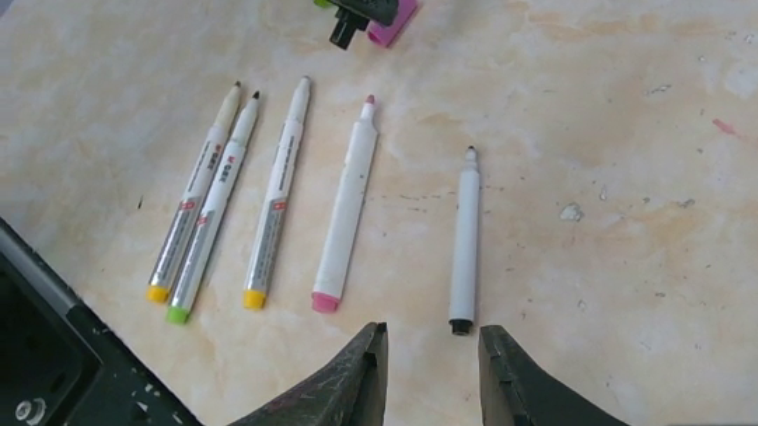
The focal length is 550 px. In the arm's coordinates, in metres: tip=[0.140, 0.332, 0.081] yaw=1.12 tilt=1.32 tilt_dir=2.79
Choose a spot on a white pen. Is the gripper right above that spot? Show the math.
White pen: at (216, 202)
Where the gripper would land: (500, 398)
Offset right in the picture: about -0.142 m
Offset up in the picture: about 0.108 m
Picture right, in the arm's axes = (cos(yaw), sin(yaw)) = (cos(1.12), sin(1.12)) = (0.436, 0.900)
Picture up, in the arm's axes = (-sin(yaw), cos(yaw)) = (-0.900, 0.436)
Move = offset right * picture right + offset up * picture up = -0.142 * (0.436, 0.900) + 0.108 * (-0.900, 0.436) = (-0.159, -0.081) m
Target = tip + move = (0.140, 0.332) + (-0.159, -0.081) = (-0.019, 0.251) m
Distance to move = sqrt((-0.159)^2 + (-0.081)^2) = 0.178 m
Lined up (within 0.02 m)? 0.178 >= 0.02, so no
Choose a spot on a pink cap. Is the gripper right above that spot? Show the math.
Pink cap: at (322, 303)
Where the gripper would land: (500, 398)
Offset right in the picture: about -0.075 m
Offset up in the picture: about 0.045 m
Picture right, in the arm's axes = (cos(yaw), sin(yaw)) = (cos(1.12), sin(1.12)) = (0.436, 0.900)
Picture up, in the arm's axes = (-sin(yaw), cos(yaw)) = (-0.900, 0.436)
Move = offset right * picture right + offset up * picture up = -0.075 * (0.436, 0.900) + 0.045 * (-0.900, 0.436) = (-0.073, -0.048) m
Target = tip + move = (0.140, 0.332) + (-0.073, -0.048) = (0.067, 0.284) m
Distance to move = sqrt((-0.073)^2 + (-0.048)^2) = 0.087 m
Lined up (within 0.02 m)? 0.087 >= 0.02, so no
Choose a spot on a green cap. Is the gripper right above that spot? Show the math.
Green cap: at (178, 314)
Where the gripper would land: (500, 398)
Offset right in the picture: about -0.157 m
Offset up in the picture: about 0.049 m
Picture right, in the arm's axes = (cos(yaw), sin(yaw)) = (cos(1.12), sin(1.12)) = (0.436, 0.900)
Picture up, in the arm's axes = (-sin(yaw), cos(yaw)) = (-0.900, 0.436)
Move = offset right * picture right + offset up * picture up = -0.157 * (0.436, 0.900) + 0.049 * (-0.900, 0.436) = (-0.113, -0.120) m
Target = tip + move = (0.140, 0.332) + (-0.113, -0.120) = (0.027, 0.212) m
Distance to move = sqrt((-0.113)^2 + (-0.120)^2) = 0.165 m
Lined up (within 0.02 m)? 0.165 >= 0.02, so no
